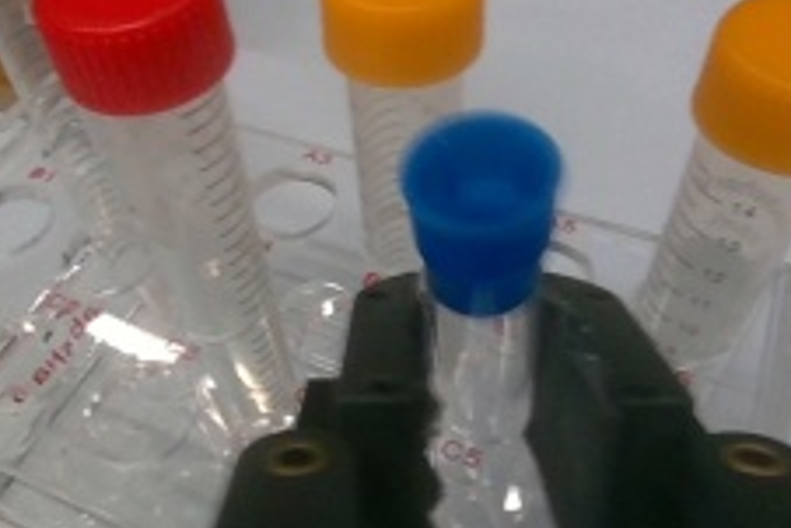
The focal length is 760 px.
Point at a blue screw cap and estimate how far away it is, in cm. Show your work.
Position in the image: (481, 176)
Endpoints: (481, 113), (481, 316)
Apparent size = 316 - 113 = 203 px
True size: about 2.0 cm
Distance = focal length * true size / apparent size = 760 * 2.0 / 203 = 7.5 cm
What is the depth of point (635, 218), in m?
0.23
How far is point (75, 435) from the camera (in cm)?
11.7
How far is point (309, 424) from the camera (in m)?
0.08
